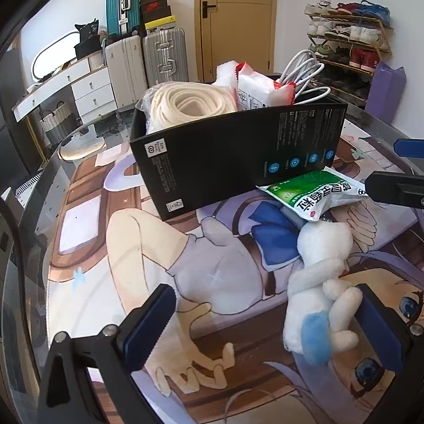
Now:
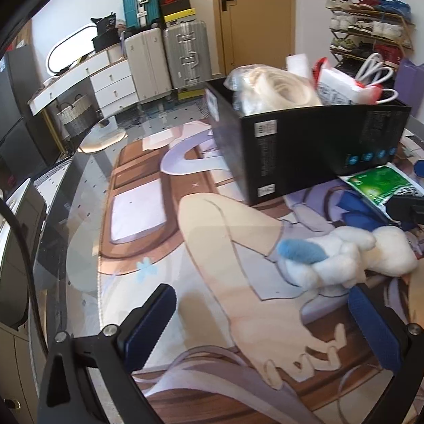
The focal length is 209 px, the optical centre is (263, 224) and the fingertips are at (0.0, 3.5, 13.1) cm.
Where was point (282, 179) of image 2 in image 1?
[188, 194]
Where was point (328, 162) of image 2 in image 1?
[246, 173]
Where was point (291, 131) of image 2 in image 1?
[186, 146]
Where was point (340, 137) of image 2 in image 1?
[248, 145]
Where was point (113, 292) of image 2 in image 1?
[56, 297]
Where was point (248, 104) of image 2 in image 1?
[150, 124]
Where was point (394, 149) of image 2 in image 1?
[332, 152]
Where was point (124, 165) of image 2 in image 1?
[78, 180]
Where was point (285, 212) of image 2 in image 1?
[193, 226]
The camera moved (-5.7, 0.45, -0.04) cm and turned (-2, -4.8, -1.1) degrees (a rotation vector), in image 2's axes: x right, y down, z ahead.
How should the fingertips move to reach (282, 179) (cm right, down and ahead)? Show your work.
Same point in image 1: (188, 194)
Lens distortion: small
Corrected for the turn = (188, 194) rotated by (2, 4.8, 1.1) degrees = (208, 186)
Parallax in x = 208 - 282 = -74 px
Pixels from centre = 208 - 263 = -55 px
Depth = (focal length * move right - pixels from centre * move ahead) / parallax = (209 * (-5.7) - (-55) * (-0.04)) / (-74) = (-1191.3 - 2.2) / (-74) = -1193.5 / (-74) = 16.1 cm
Right of the camera = (x - centre x) * depth / focal length = (282 - 263) * 16.1 / 209 = 1.5 cm
Down from the camera = (y - centre y) * depth / focal length = (179 - 224) * 16.1 / 209 = -3.5 cm
Offset = (right, down, depth) - fingertips = (1.5, -3.5, 16.1) - (0.0, 3.5, 13.1) = (1.5, -7.0, 3.0) cm
Between the fingers? no
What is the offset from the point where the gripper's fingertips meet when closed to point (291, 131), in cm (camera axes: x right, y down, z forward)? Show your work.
Same point in image 1: (186, 146)
Lens distortion: too large to triangulate
Depth ~ 12.2 cm
Right of the camera ~ 1.8 cm
Down from the camera ~ -5.9 cm
Offset = (right, down, depth) - fingertips = (1.8, -5.9, 12.2) - (0.0, 3.5, 13.1) = (1.8, -9.4, -0.9) cm
Between the fingers? no
